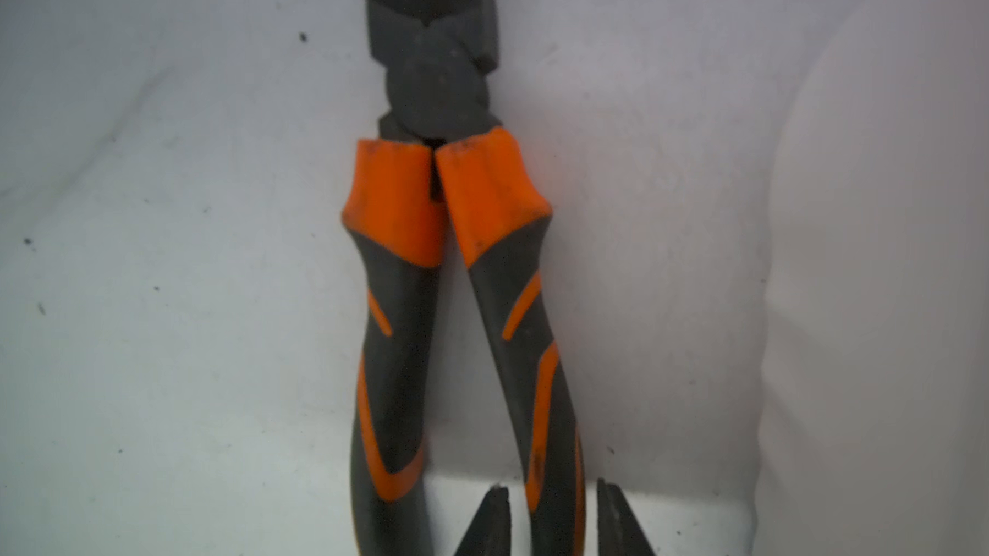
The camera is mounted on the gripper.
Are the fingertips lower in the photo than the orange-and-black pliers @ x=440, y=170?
yes
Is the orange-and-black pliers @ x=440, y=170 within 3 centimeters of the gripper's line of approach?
no
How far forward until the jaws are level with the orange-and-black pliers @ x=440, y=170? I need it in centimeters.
~1.0 centimeters
